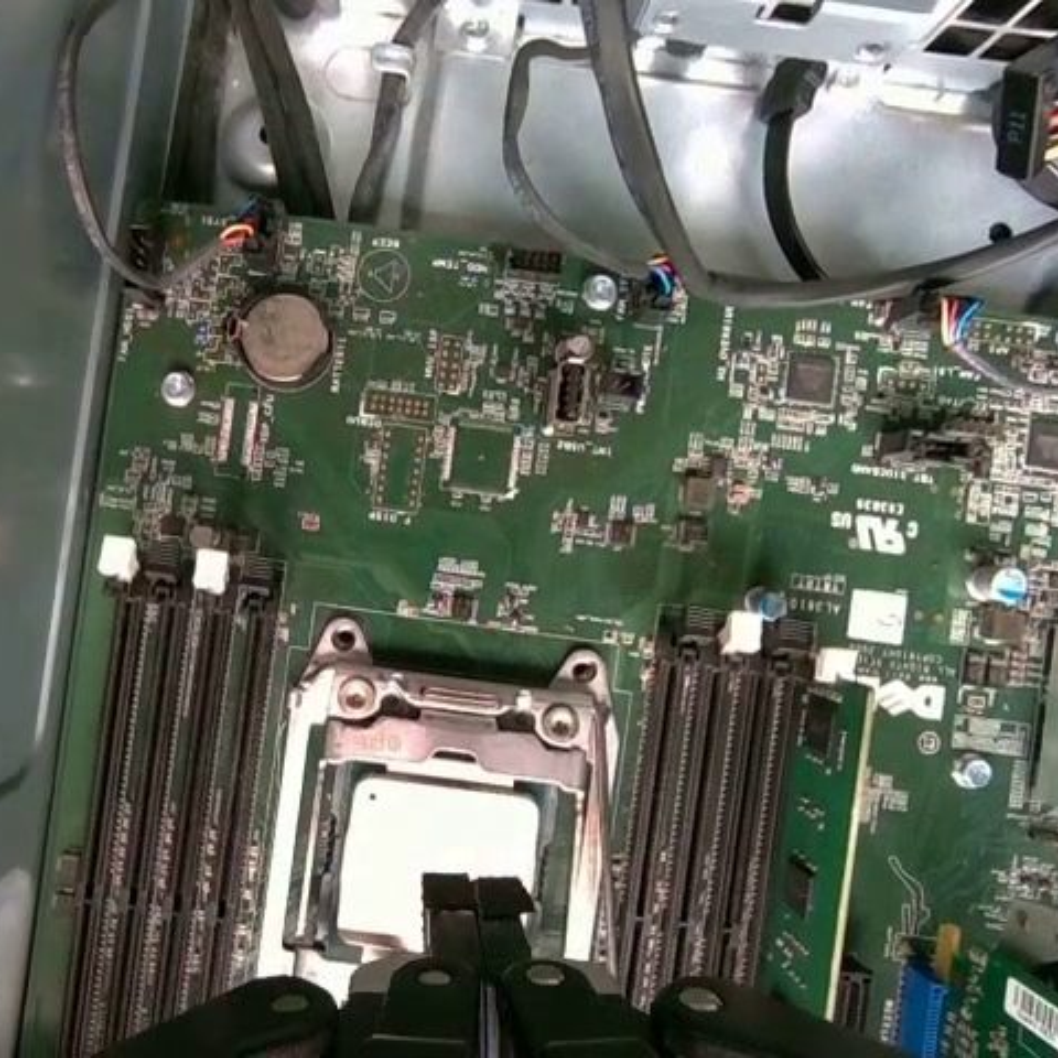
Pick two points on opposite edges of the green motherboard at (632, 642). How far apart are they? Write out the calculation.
Actual size ≈ 22.6 cm
Edge pixels: (75, 637), (1047, 646)
Apparent size = sqrt((1047 - 75)^2 + (646 - 637)^2) = 972 px
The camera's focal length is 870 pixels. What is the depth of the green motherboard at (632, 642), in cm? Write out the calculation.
Distance from the camera = focal length * actual size / apparent size = 870 * 22.6 / 972 = 20.2 cm
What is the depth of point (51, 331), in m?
0.18
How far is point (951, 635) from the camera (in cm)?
20.1
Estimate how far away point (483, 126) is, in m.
0.22
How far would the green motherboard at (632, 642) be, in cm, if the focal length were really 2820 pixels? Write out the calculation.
Distance from the camera = focal length * actual size / apparent size = 2820 * 22.6 / 972 = 65.6 cm
